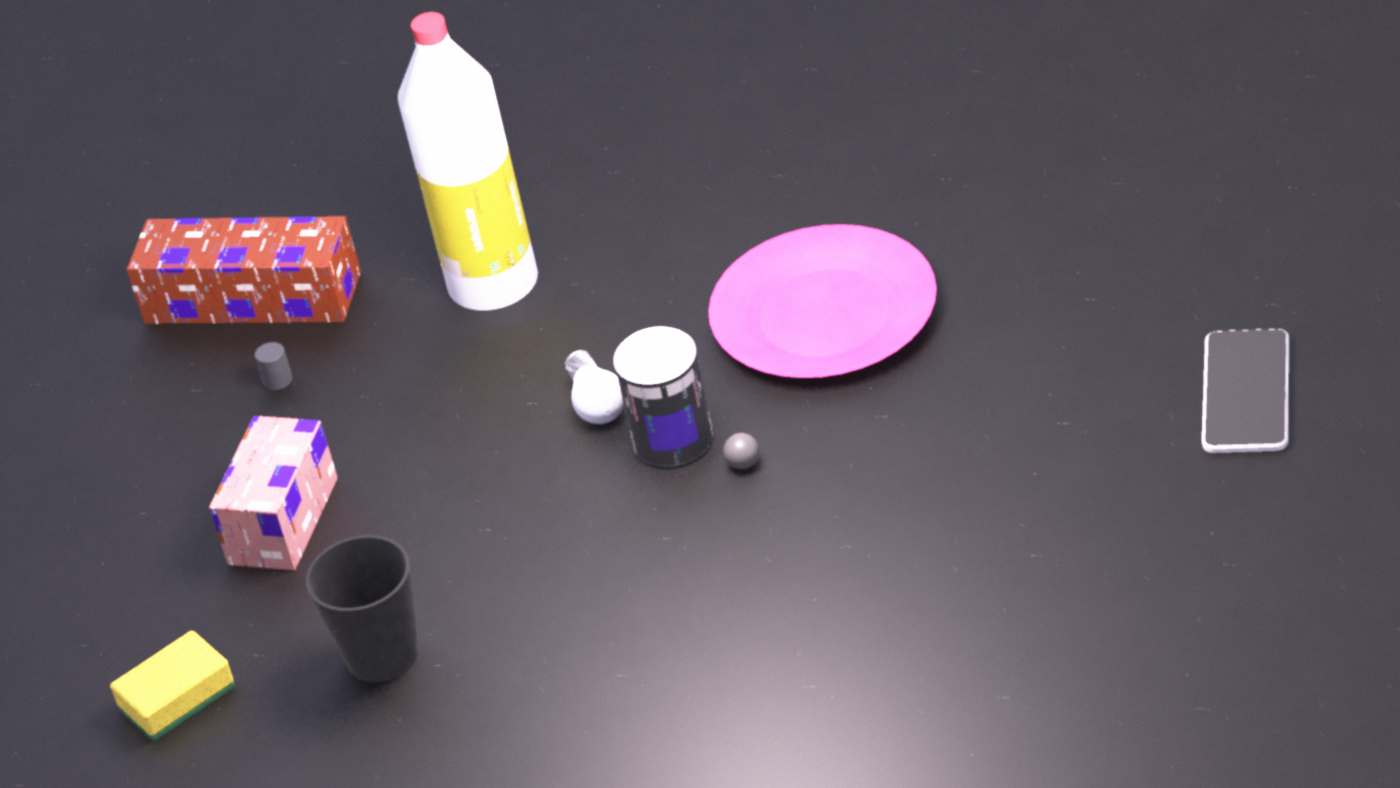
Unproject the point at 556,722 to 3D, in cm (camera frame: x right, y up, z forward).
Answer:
(-12.2, -27.9, 334.8)

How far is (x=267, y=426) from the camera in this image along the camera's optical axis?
3.574m

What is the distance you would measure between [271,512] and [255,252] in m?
0.369

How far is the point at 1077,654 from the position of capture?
3.312m

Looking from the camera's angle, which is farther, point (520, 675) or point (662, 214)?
point (662, 214)

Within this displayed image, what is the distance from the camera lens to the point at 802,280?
371.5 centimetres

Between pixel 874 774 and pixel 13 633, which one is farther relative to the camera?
pixel 13 633

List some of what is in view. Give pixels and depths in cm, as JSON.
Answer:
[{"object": "ball", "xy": [741, 451], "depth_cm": 352.1}, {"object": "can", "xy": [663, 396], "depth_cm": 349.8}]

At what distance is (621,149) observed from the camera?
12.830 feet

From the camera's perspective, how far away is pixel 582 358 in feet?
11.924

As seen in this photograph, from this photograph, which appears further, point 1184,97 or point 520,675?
point 1184,97

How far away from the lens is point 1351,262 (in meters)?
3.620

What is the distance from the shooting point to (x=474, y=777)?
3.316 metres

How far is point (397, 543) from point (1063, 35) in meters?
0.959

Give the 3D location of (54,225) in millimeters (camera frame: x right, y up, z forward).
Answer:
(-648, 169, 3962)

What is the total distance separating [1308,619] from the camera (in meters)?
3.301

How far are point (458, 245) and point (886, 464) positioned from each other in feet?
1.583

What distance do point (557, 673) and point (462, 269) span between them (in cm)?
50.5
